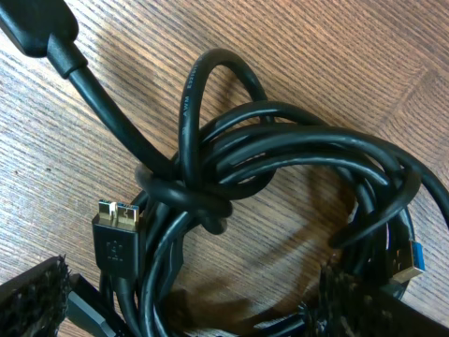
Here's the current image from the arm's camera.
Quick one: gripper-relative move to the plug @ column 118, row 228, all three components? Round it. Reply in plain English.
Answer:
Should be 2 cm to the left, 2 cm up and 0 cm back.
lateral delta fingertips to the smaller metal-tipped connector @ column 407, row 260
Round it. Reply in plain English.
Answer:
About 8 cm to the right, I think.
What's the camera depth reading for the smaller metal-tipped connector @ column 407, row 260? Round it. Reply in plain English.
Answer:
Maybe 11 cm.
